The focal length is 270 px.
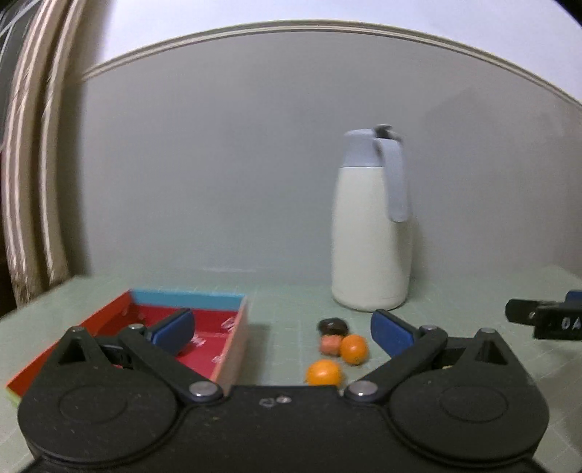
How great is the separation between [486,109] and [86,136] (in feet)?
3.188

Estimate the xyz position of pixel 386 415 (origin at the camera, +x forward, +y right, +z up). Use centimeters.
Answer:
(5.0, 2.3, -3.8)

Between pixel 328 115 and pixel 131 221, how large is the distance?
1.567 feet

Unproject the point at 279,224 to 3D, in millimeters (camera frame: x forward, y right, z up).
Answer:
(524, -13, 43)

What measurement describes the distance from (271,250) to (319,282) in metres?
0.116

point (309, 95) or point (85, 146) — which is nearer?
point (309, 95)

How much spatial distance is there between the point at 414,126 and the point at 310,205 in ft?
0.898

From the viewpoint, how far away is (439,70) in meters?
0.433

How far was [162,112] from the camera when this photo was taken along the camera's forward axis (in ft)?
1.608

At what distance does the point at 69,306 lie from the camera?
1.210ft

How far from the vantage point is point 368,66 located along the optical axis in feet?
1.470

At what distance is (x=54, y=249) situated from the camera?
1.580 feet

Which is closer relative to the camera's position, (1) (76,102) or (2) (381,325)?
(2) (381,325)

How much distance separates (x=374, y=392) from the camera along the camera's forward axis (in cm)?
5.8

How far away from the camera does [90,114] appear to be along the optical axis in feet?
1.620

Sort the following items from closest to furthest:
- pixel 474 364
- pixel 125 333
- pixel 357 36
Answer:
pixel 474 364
pixel 125 333
pixel 357 36

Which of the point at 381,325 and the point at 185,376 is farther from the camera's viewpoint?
the point at 381,325

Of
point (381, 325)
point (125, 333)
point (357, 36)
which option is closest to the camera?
point (125, 333)

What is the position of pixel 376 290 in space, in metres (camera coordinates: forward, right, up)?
(0.371, 0.130, -0.063)

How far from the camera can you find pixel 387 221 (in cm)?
34.6

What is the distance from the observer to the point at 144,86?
0.478 m

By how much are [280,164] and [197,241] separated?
0.229 m

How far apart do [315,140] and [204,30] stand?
1.230ft
